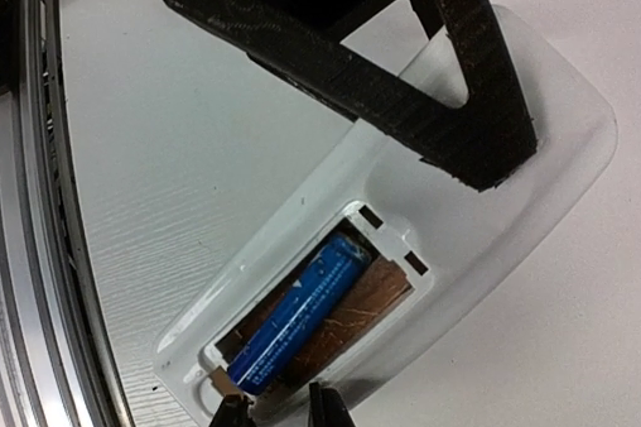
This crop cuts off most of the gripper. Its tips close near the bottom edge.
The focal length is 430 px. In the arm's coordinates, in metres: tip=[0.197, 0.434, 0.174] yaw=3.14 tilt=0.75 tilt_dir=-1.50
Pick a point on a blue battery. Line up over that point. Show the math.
Blue battery: at (340, 262)
Going straight down, the gripper lands at: (280, 409)
Gap right in the picture ≈ 0.014 m
Gap up in the picture ≈ 0.034 m
Picture right, in the arm's axes = (cos(yaw), sin(yaw)) = (cos(3.14), sin(3.14)) = (-1.000, 0.002)
Picture up, in the arm's axes = (-sin(yaw), cos(yaw)) = (-0.002, -1.000)
Move = gap right * picture right + gap up * picture up = 0.014 * (-1.000, 0.002) + 0.034 * (-0.002, -1.000) = (-0.014, -0.034) m
Target = tip + move = (0.197, 0.434) + (-0.014, -0.034) = (0.183, 0.400) m
Length of the move = sqrt((-0.014)^2 + (-0.034)^2) = 0.037 m
Lined up before the move (within 0.02 m)? 0.037 >= 0.02, so no
